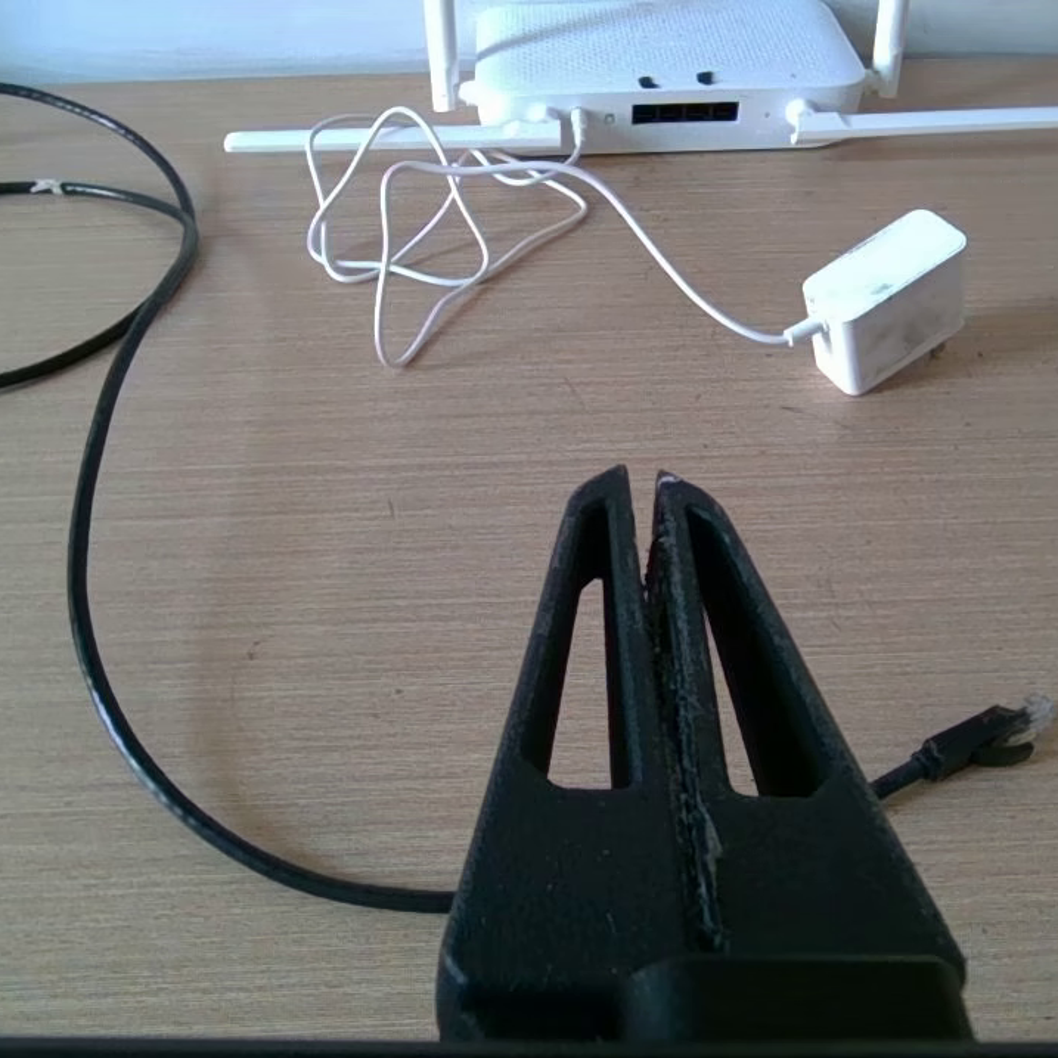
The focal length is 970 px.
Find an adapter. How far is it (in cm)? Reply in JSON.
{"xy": [886, 300], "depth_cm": 37.9}
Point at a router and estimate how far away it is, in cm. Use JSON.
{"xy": [663, 67], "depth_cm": 52.4}
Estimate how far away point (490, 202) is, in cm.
49.9
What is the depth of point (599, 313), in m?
0.436
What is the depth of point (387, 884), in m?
0.269
